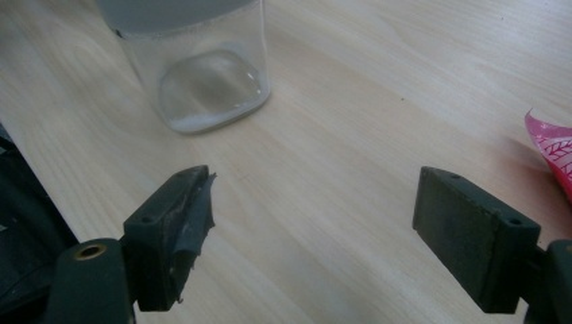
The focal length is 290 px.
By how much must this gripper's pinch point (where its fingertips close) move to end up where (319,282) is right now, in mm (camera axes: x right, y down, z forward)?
(6, 47, 16)

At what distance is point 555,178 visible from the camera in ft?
0.515

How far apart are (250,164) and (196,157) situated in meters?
0.031

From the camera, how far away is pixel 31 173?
0.161m

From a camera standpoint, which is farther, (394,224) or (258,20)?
(258,20)

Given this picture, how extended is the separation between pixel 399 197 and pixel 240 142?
92 millimetres

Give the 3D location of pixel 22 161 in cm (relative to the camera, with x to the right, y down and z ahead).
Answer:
(-14.9, 0.0, 16.5)

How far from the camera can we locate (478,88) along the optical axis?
0.637 feet

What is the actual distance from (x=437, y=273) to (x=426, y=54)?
157mm

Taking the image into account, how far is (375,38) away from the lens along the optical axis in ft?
0.738

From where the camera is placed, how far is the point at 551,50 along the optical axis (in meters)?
0.216

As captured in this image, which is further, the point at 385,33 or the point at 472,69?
the point at 385,33

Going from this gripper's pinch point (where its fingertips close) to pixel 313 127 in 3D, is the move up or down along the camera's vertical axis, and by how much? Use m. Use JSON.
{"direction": "up", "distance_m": 0.027}

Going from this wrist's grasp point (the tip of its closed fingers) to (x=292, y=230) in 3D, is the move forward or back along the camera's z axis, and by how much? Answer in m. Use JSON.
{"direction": "forward", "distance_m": 0.030}

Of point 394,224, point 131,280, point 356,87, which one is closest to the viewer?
point 131,280

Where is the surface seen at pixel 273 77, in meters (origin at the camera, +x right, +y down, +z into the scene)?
(-0.008, -0.058, 0.201)

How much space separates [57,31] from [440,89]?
0.294m

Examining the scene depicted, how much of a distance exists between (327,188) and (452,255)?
0.078m

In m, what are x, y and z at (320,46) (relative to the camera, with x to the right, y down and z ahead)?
(0.026, -0.087, 0.220)

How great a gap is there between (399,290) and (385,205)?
4.0 centimetres

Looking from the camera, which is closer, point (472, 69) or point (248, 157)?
point (248, 157)

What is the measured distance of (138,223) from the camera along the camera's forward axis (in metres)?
0.063

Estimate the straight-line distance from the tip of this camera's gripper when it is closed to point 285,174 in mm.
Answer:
48

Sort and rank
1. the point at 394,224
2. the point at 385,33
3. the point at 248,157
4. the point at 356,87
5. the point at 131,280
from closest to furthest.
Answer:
1. the point at 131,280
2. the point at 394,224
3. the point at 248,157
4. the point at 356,87
5. the point at 385,33

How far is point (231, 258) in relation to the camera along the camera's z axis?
0.135 m

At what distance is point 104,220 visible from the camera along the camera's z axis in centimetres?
14.5

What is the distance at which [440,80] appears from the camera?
7.82 inches
